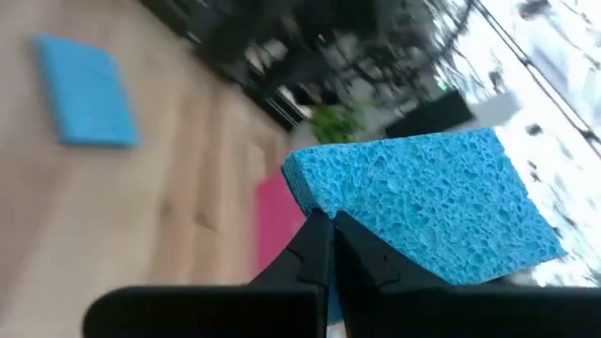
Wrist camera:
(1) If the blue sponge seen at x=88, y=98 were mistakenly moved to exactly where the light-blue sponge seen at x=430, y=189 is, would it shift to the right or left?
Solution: right
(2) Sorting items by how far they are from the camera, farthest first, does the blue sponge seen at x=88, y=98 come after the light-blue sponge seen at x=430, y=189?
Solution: no
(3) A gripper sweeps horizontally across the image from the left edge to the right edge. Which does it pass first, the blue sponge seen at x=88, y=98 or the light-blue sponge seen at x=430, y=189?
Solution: the blue sponge
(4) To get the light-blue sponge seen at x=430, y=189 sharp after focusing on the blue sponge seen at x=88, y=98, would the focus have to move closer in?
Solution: yes
